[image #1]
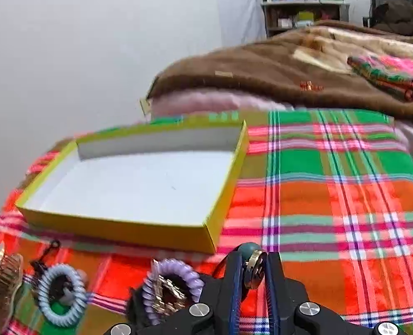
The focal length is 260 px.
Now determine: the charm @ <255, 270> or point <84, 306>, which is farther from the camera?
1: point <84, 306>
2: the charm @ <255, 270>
1
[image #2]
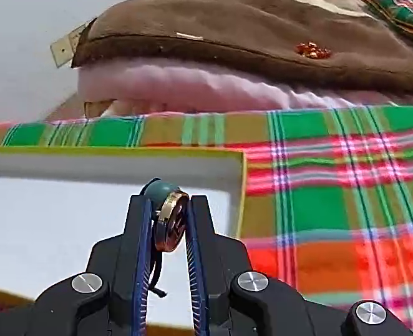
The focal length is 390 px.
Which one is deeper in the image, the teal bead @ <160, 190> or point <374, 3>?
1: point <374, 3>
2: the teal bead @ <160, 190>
1
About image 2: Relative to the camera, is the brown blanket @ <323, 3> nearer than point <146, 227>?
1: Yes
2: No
2
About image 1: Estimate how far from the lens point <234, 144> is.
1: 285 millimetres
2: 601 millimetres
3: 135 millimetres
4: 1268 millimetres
1
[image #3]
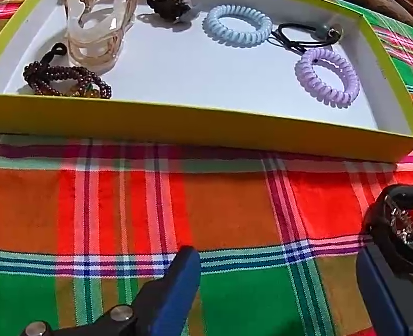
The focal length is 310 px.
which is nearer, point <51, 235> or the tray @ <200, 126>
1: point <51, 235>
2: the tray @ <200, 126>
1
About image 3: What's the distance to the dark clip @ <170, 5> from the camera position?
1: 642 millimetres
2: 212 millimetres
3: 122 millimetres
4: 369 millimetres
2
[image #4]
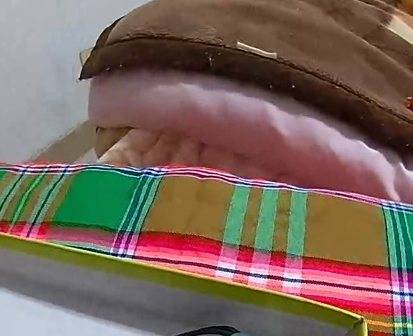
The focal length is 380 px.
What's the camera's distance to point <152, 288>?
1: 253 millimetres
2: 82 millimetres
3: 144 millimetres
3
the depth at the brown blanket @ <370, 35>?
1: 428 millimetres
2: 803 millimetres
1
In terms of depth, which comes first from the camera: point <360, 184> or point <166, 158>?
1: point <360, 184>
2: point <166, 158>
1
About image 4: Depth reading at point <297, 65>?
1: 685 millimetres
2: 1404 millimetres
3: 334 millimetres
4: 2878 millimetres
3
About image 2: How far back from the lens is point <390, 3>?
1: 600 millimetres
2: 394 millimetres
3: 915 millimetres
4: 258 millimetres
1
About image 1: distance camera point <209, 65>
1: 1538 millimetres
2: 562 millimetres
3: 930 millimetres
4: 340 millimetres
2
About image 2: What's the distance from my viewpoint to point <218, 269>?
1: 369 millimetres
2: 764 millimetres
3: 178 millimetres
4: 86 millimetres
4
